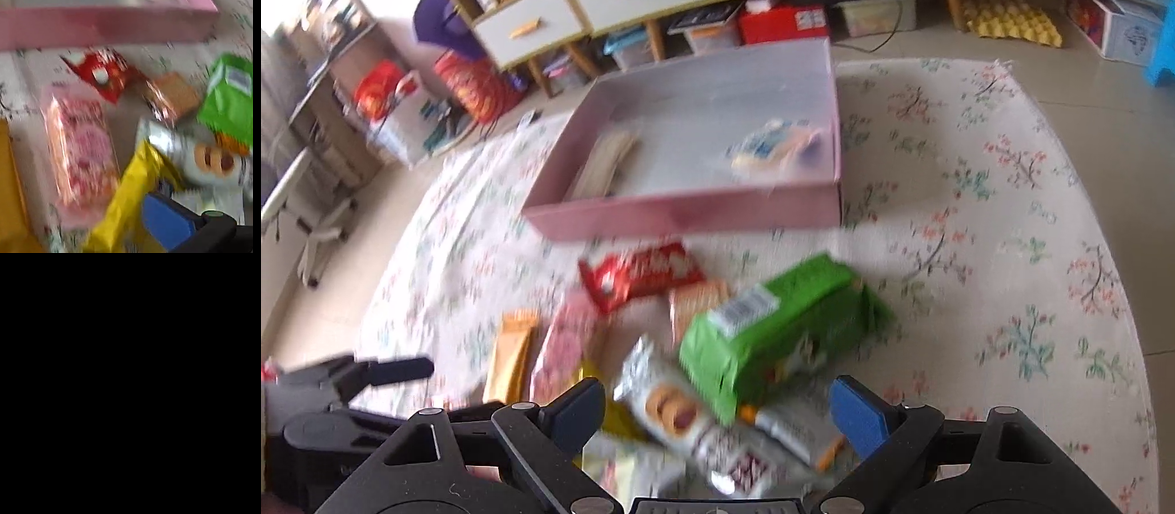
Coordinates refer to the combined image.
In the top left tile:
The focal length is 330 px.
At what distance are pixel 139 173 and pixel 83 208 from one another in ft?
0.127

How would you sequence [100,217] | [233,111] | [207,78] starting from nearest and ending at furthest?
[100,217] → [233,111] → [207,78]

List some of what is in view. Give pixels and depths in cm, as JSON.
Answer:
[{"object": "pink box", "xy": [82, 28], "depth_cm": 26.4}, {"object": "red pack", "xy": [102, 73], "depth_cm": 23.4}, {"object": "green bag", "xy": [236, 100], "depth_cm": 23.3}, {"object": "yellow pack", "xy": [131, 207], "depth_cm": 17.7}, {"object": "silver cookie pack", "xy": [212, 158], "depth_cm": 22.9}, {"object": "pink pack", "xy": [82, 153], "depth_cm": 19.9}]

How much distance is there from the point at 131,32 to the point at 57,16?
0.244 ft

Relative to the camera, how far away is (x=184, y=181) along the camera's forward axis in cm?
22.1

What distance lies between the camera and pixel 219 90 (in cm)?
23.7

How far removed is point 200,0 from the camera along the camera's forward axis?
329 mm

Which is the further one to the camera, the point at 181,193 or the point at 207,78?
the point at 207,78

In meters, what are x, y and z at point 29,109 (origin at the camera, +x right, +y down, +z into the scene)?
(-0.069, -0.012, 0.229)

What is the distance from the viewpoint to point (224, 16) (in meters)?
0.390

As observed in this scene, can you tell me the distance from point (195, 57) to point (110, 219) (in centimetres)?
20.7

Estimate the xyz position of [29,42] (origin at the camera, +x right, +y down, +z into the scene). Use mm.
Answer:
(-77, -68, 254)

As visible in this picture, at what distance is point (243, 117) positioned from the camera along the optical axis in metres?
0.232

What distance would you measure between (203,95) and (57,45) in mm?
137

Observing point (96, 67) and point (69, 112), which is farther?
point (96, 67)

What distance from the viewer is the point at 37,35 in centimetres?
25.2

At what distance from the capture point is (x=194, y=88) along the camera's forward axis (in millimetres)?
270

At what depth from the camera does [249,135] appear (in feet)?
0.762
